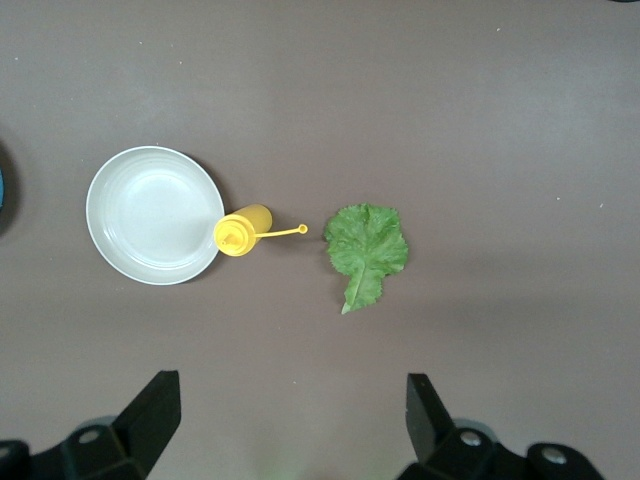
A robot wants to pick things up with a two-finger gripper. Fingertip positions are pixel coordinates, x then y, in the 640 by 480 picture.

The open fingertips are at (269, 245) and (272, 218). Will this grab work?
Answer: Yes

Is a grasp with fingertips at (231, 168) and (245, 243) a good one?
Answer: No

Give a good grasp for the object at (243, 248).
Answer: [[243, 200], [245, 263]]

